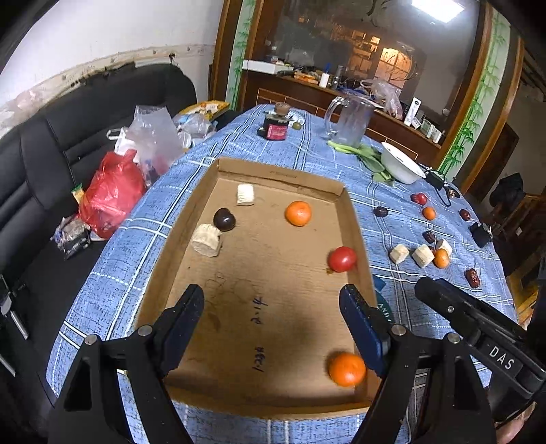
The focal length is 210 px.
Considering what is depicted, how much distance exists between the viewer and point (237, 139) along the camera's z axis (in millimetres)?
403

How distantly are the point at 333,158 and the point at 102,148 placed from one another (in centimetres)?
89.9

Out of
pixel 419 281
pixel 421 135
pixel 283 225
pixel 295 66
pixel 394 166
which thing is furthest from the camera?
pixel 295 66

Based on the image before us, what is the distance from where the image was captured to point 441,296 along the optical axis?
0.107 m

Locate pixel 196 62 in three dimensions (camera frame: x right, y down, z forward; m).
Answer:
(-0.551, -1.215, 1.090)

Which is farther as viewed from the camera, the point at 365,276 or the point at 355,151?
the point at 355,151

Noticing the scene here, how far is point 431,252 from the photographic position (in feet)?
0.868

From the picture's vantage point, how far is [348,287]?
0.106 m

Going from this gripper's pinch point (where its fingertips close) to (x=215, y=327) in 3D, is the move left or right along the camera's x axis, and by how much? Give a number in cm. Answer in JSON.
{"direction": "left", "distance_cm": 5.1}

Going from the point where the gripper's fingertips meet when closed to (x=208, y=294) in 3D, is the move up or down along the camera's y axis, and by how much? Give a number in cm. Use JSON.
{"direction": "down", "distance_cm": 2.8}

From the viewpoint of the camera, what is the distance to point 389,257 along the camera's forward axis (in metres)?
0.280

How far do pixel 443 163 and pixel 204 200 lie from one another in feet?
4.464

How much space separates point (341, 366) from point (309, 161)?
1.138ft

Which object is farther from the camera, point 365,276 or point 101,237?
point 101,237

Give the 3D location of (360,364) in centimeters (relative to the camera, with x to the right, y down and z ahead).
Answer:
(7.8, 12.0, 14.6)

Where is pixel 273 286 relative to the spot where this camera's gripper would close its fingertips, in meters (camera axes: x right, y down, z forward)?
(0.002, 0.023, 0.081)

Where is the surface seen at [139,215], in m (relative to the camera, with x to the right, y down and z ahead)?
(-0.170, -0.019, 0.230)

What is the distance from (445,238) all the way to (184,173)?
1.782 feet

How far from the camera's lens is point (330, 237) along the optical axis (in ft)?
0.916

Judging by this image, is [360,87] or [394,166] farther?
[360,87]

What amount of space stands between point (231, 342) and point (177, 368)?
5.5 centimetres

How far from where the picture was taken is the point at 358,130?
1.536 feet

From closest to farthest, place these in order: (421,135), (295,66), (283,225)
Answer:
1. (283,225)
2. (421,135)
3. (295,66)

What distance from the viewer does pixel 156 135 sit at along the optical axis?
555 millimetres

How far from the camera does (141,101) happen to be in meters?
0.739

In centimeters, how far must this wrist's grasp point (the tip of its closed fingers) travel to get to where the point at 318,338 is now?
9.8

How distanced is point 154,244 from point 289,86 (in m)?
1.107
